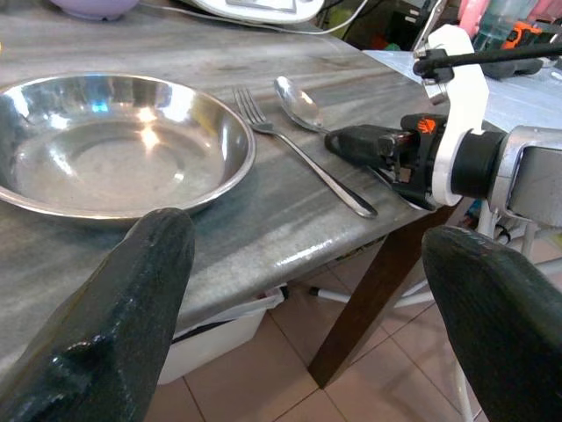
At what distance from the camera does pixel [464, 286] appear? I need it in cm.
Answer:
8.0 cm
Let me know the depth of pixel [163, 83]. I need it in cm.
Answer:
26.8 cm
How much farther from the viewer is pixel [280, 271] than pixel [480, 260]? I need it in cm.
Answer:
13.0 cm
